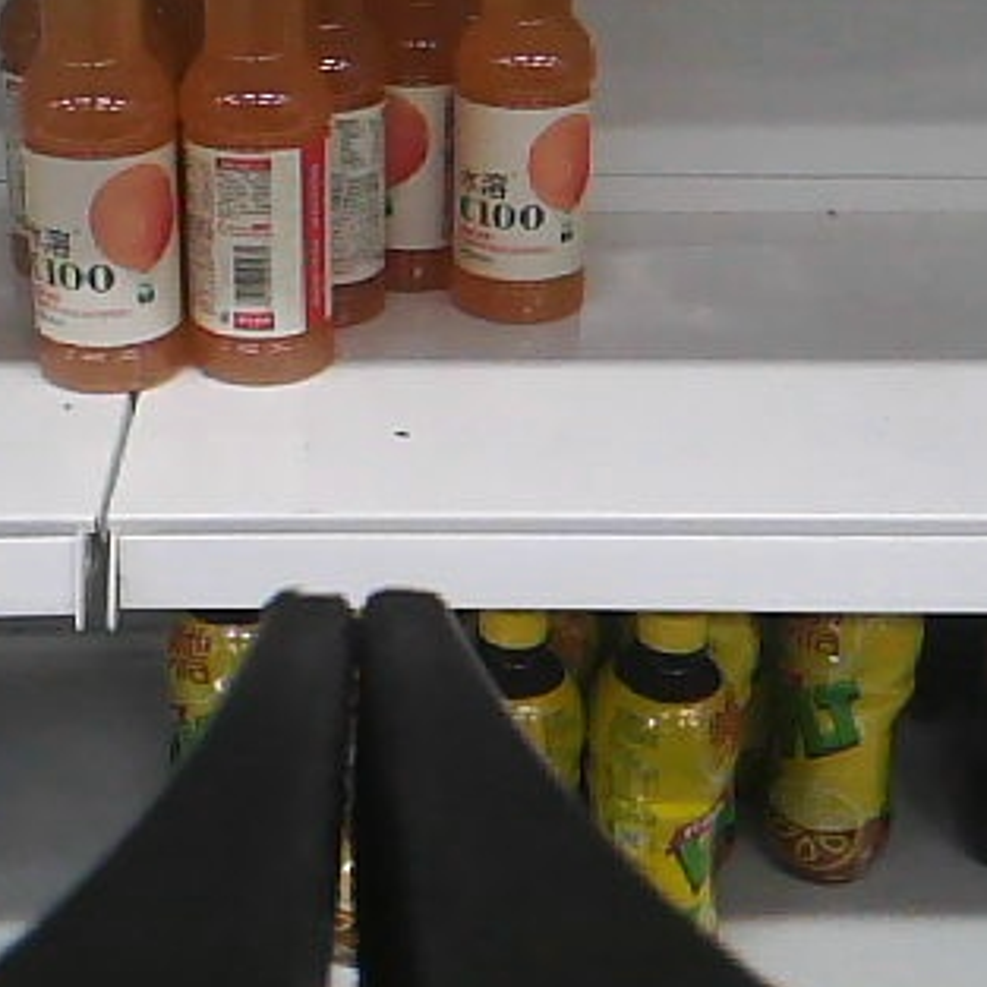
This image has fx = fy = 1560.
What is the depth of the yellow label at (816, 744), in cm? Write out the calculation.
True span: about 6.0 cm
Endpoints: (769, 743), (892, 748)
Span in pixels = sqrt((892 - 769)^2 + (748 - 743)^2) = 123 px
Distance from the camera = focal length * true span / span in pixels = 1560 * 6.0 / 123 = 76.1 cm
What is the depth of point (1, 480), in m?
0.602
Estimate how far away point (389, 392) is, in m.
0.674
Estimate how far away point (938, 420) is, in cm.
65.0
